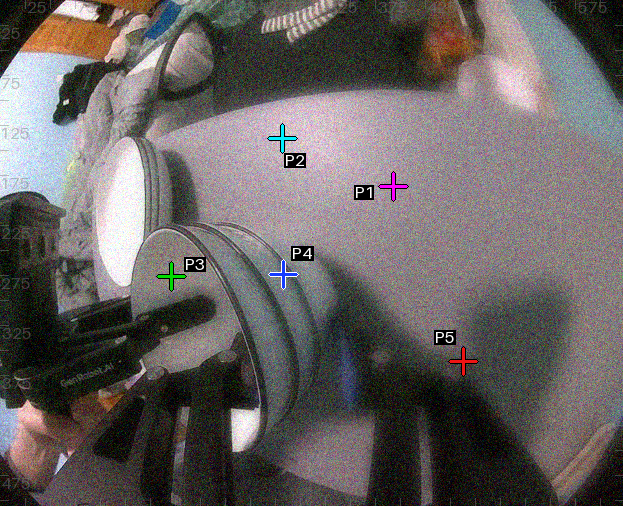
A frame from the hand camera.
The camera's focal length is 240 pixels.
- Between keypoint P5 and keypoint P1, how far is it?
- roughly 11.5 cm
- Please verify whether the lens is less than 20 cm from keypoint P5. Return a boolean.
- true
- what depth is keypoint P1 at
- roughly 12.3 cm
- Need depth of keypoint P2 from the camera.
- roughly 15.1 cm
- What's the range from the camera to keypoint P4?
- roughly 10.3 cm
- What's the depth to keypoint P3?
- roughly 13.1 cm
